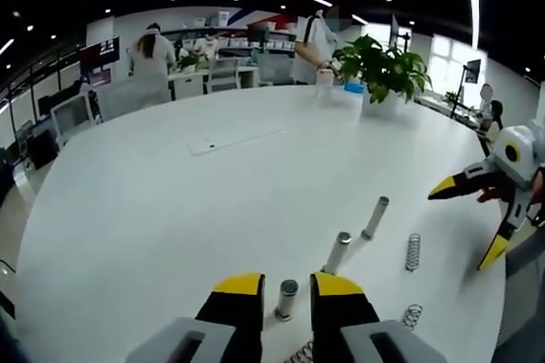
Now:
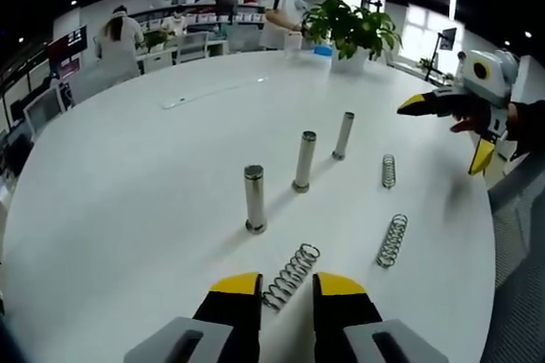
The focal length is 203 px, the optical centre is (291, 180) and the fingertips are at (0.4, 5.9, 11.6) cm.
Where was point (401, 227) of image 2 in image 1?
[416, 316]
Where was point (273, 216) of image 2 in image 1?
[300, 303]
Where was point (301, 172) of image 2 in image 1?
[331, 265]
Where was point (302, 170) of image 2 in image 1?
[332, 264]
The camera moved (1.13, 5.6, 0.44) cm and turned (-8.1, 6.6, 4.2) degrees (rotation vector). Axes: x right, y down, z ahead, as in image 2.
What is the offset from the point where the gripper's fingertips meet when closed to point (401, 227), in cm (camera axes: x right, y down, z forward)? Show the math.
Same point in image 1: (416, 316)
Lens distortion: too large to triangulate
Depth by eye: about 16.4 cm
Right of the camera: about 10.2 cm
Down from the camera: about 4.4 cm
From the fingertips = (right, down, depth) - fingertips = (10.2, 4.4, 16.4) - (0.4, 5.9, 11.6) = (9.8, -1.5, 4.8) cm
Is that point where the fingertips would close? no
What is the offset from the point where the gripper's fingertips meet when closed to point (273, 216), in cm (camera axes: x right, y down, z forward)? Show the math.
Same point in image 1: (300, 303)
Lens distortion: too large to triangulate
Depth by eye: about 16.6 cm
Right of the camera = (x - centre x) * depth / focal length = (273 - 291) * 16.6 / 203 = -1.5 cm
Down from the camera = (y - centre y) * depth / focal length = (216 - 180) * 16.6 / 203 = 2.9 cm
From the fingertips = (right, down, depth) - fingertips = (-1.5, 2.9, 16.6) - (0.4, 5.9, 11.6) = (-1.9, -3.0, 5.0) cm
Is that point where the fingertips would close? no
